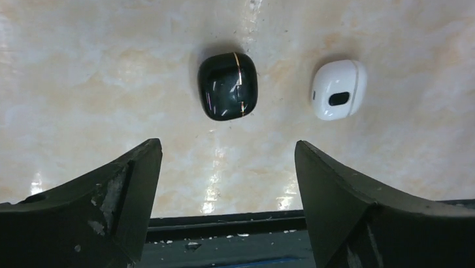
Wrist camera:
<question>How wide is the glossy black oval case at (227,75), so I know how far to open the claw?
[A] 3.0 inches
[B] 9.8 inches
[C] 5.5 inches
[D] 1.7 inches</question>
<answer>D</answer>
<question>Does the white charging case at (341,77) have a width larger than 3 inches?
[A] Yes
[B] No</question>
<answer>B</answer>
